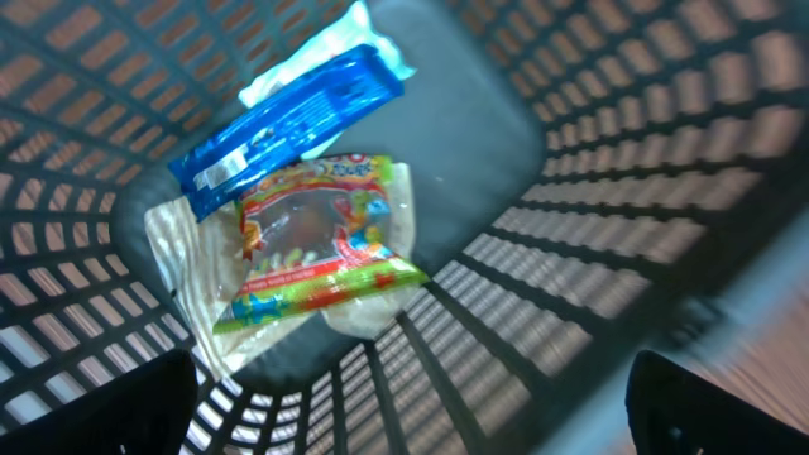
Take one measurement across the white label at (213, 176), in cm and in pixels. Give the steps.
Real size ~ 4.7 cm
Opposite edges: (197, 188), (243, 157)
Apparent size = sqrt((243 - 197)**2 + (188 - 157)**2) = 55 px
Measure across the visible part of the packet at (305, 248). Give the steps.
Real size ~ 11.8 cm
Opposite edges: (286, 169), (321, 308)
Apparent size = sqrt((321 - 286)**2 + (308 - 169)**2) = 143 px
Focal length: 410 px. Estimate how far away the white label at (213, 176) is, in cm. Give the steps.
Distance from the camera = focal length * real size / apparent size = 410 * 4.7 / 55 = 35.0 cm
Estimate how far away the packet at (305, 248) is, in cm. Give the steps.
Distance from the camera = focal length * real size / apparent size = 410 * 11.8 / 143 = 33.8 cm
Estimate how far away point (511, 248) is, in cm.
30.4
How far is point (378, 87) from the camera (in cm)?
33.3
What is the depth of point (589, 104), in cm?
31.4
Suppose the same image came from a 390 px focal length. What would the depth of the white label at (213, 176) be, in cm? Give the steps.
Distance from the camera = focal length * real size / apparent size = 390 * 4.7 / 55 = 33.3 cm
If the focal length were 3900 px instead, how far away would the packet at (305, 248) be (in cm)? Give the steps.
Distance from the camera = focal length * real size / apparent size = 3900 * 11.8 / 143 = 321.8 cm
